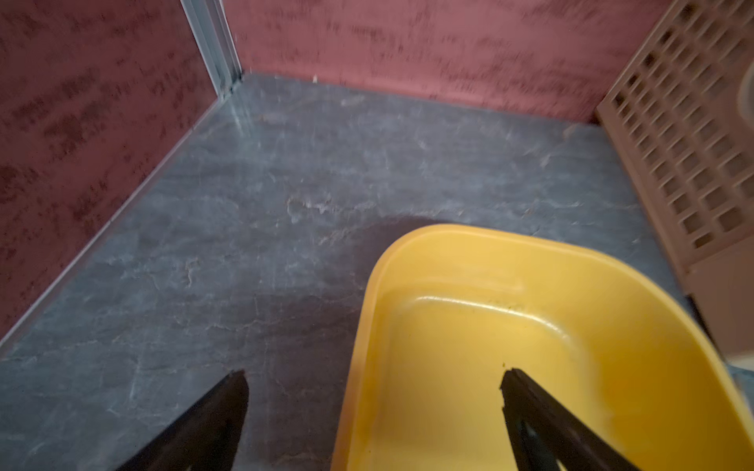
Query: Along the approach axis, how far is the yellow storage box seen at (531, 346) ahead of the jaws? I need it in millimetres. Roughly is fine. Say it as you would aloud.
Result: Sixty-eight millimetres
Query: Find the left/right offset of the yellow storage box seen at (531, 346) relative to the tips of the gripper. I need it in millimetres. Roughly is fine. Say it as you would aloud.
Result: Right: one hundred nine millimetres
